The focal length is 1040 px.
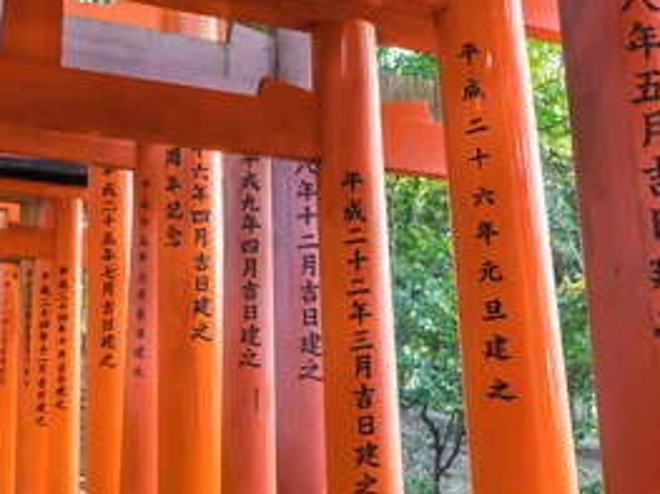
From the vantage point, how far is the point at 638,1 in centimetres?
317

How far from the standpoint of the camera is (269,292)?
5.62m

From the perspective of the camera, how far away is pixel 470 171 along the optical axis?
3.84 metres

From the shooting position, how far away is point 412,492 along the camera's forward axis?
40.9ft

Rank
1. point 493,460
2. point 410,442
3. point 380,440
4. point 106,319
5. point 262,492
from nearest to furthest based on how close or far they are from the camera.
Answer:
1. point 493,460
2. point 380,440
3. point 262,492
4. point 106,319
5. point 410,442

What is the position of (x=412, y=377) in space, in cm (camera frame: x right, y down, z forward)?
(77, 120, 968)

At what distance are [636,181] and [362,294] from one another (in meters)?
1.58

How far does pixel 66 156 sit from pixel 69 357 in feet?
7.21

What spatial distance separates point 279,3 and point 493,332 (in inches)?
73.9

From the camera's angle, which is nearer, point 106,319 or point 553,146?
point 106,319

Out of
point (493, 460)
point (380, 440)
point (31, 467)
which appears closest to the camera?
point (493, 460)

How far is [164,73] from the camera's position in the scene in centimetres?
595

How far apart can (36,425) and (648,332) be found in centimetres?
723

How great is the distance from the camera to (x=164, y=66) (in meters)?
5.92

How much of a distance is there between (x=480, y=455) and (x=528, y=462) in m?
0.17

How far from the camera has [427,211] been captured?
10.9 metres

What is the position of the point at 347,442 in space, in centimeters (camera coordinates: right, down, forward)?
(8, 81, 435)

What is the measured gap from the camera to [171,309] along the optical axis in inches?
243

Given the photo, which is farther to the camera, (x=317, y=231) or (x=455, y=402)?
(x=455, y=402)

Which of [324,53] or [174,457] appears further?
[174,457]

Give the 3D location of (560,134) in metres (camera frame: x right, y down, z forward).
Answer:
(2.13, -1.04, 9.43)

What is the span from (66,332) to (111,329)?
57.3 inches

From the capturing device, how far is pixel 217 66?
6.01 meters
